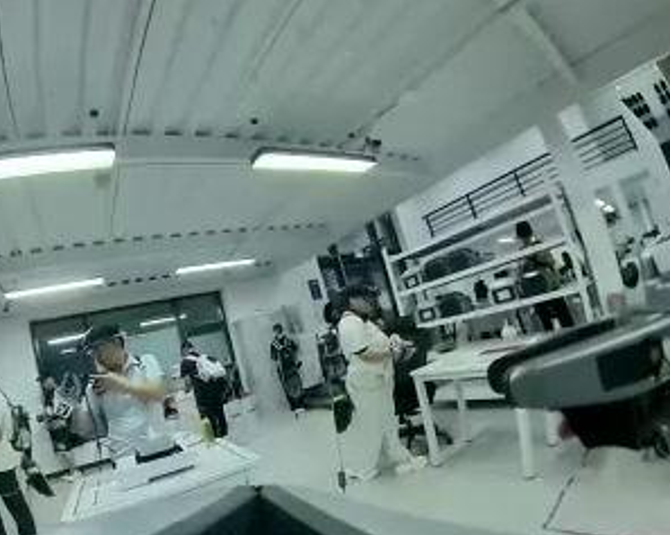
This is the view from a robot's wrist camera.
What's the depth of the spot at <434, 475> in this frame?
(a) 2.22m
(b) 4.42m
a
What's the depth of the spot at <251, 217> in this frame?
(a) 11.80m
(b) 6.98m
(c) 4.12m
c
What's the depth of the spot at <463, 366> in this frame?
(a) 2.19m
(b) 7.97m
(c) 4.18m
a
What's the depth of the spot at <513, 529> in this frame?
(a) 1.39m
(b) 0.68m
a
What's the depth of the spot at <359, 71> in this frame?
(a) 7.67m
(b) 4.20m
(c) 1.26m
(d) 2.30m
d
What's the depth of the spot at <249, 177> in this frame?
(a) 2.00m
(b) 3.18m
b
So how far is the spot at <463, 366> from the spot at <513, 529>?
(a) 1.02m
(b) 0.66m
a
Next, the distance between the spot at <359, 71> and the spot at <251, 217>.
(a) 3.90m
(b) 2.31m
b
